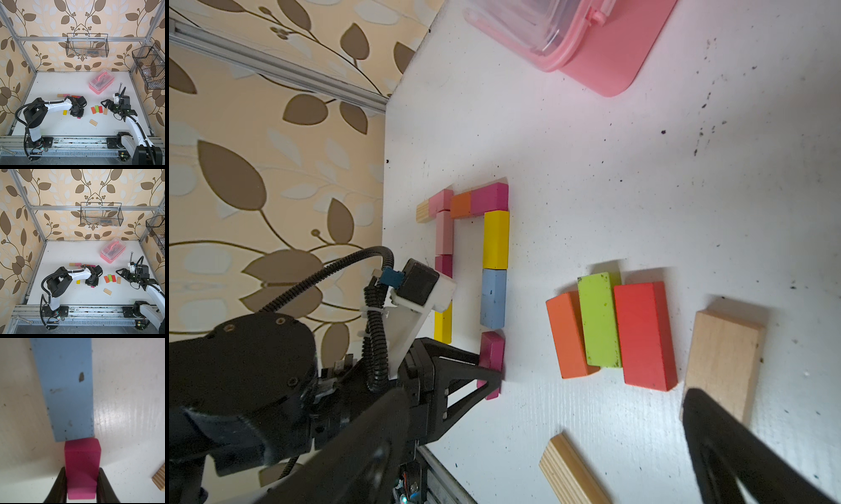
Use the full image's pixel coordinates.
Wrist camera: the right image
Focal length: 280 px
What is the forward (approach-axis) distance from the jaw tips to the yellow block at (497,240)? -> 0.211 m
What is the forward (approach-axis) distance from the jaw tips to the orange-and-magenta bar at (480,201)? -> 0.250 m
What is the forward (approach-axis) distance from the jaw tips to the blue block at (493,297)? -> 0.185 m
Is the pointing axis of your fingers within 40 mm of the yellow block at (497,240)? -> No
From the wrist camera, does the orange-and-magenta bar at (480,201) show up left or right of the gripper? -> Left
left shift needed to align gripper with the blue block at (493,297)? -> Yes
